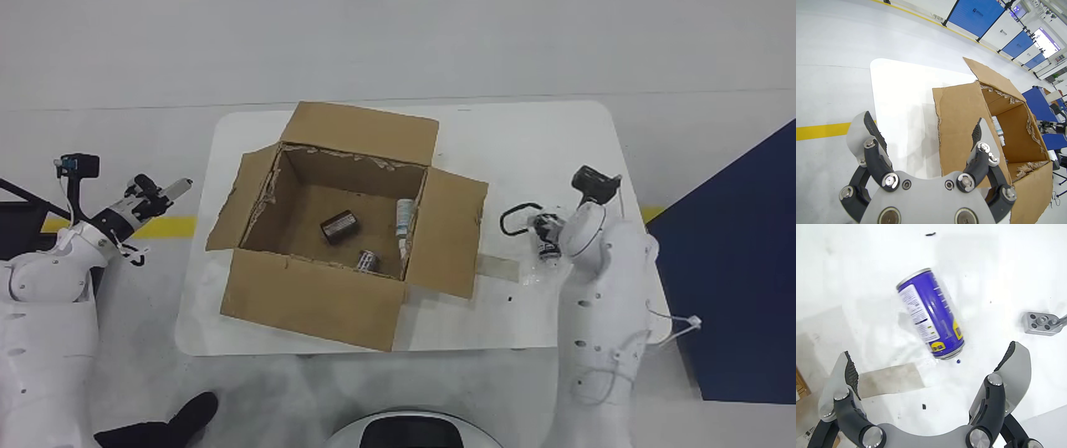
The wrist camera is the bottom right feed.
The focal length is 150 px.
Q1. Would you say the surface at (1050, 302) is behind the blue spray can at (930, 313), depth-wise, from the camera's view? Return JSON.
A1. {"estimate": true}

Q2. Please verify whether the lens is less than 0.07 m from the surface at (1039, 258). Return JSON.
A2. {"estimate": false}

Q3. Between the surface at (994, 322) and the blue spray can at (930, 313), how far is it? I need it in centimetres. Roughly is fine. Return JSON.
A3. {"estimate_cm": 9}

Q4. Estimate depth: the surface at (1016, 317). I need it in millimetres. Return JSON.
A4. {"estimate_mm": 186}

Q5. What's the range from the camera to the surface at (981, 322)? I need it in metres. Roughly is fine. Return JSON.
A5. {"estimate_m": 0.19}

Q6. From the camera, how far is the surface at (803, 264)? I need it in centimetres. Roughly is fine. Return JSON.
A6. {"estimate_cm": 20}

